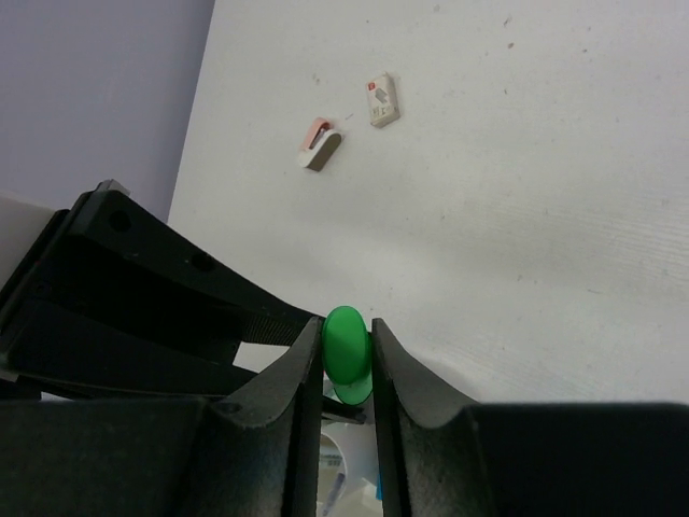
Operator: Find the difference in distance from the camera, the point at x=253, y=78 versus the point at x=584, y=307. Measure in cm. Just the number.
Robot: 29.9
Operator: Could you check which is nearer to the camera, the table at x=560, y=194 or the point at x=426, y=33?
Robot: table at x=560, y=194
Operator: Identify whichever of the point at x=309, y=278 and the point at x=399, y=203 lies farther from the camera.
Robot: point at x=309, y=278
Operator: Okay, the point at x=379, y=44 versus the point at x=535, y=17: which one's closer to the camera?
Robot: point at x=535, y=17
Operator: how far is it the table at x=560, y=194 to the point at x=399, y=203
Measure in cm. Just the number.
Robot: 16.9
Operator: how far between the point at x=379, y=44 and the point at x=584, y=307
Measure in cm. Just the number.
Robot: 38.4
